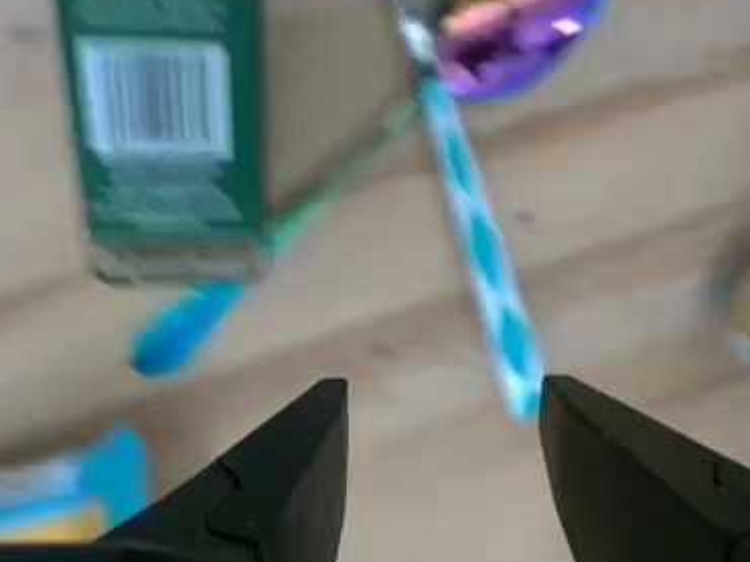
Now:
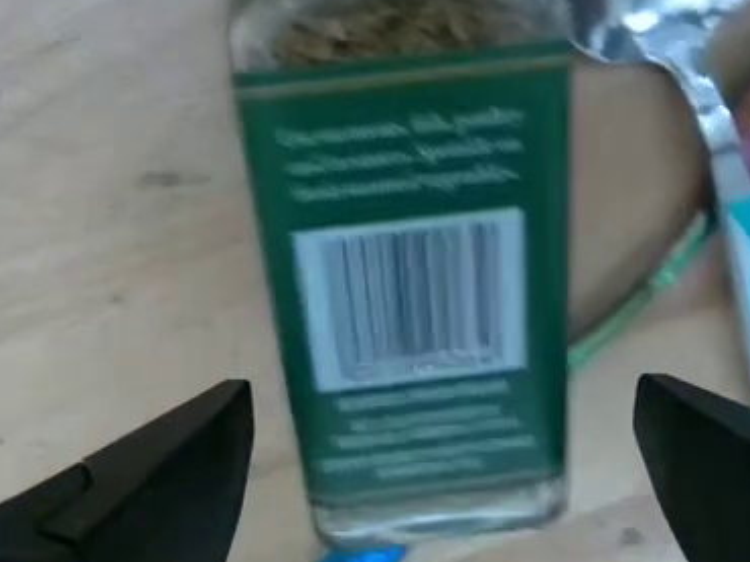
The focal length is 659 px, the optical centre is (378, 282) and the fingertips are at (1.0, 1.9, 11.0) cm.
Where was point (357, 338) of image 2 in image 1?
[122, 120]
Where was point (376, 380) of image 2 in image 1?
[133, 152]
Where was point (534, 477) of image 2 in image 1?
[244, 239]
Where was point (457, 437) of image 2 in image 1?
[187, 202]
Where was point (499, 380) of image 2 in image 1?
[214, 165]
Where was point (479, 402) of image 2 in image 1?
[200, 179]
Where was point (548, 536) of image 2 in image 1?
[316, 347]
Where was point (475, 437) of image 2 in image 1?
[200, 204]
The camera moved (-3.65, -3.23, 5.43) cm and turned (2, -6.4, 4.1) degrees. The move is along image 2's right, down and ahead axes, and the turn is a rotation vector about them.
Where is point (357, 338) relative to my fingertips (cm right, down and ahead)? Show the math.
Match in image 1: (122, 120)
Lens distortion: small
Without the rotation = (122, 120) rotated by (-2, 6.4, -4.1) degrees = (196, 165)
Shift in y = 165 − 338 = -173 px
Pixels from centre = 165 − 282 = -117 px
Depth = (focal length × move down − pixels from centre × move ahead) ÷ shift = (659 × (-3.23) − (-117) × 5.43) ÷ (-173) = (-2128.57 − (-635.31)) ÷ (-173) = -1493.26 ÷ (-173) = 8.6 cm
Right of the camera = (x − centre x) × depth ÷ focal length = (357 − 378) × 8.6 ÷ 659 = -0.3 cm
Down from the camera = (y − centre y) × depth ÷ focal length = (338 − 282) × 8.6 ÷ 659 = 0.7 cm
From the fingertips = (right, down, depth) − fingertips = (-0.3, 0.7, 8.6) − (1.0, 1.9, 11.0) = (-1.3, -1.2, -2.4) cm
Between the fingers? no
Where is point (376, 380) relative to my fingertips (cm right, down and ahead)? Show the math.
Match in image 1: (133, 152)
Lens distortion: small
Without the rotation = (133, 152) rotated by (-2, 6.4, -4.1) degrees = (207, 194)
Shift in y = 194 − 380 = -186 px
Pixels from centre = 194 − 282 = -88 px
Depth = (focal length × move down − pixels from centre × move ahead) ÷ shift = (659 × (-3.23) − (-88) × 5.43) ÷ (-186) = (-2128.57 − (-477.84)) ÷ (-186) = -1650.73 ÷ (-186) = 8.9 cm
Right of the camera = (x − centre x) × depth ÷ focal length = (376 − 378) × 8.9 ÷ 659 = 0.0 cm
Down from the camera = (y − centre y) × depth ÷ focal length = (380 − 282) × 8.9 ÷ 659 = 1.3 cm
From the fingertips = (right, down, depth) − fingertips = (0.0, 1.3, 8.9) − (1.0, 1.9, 11.0) = (-1.0, -0.6, -2.1) cm
Between the fingers? maybe
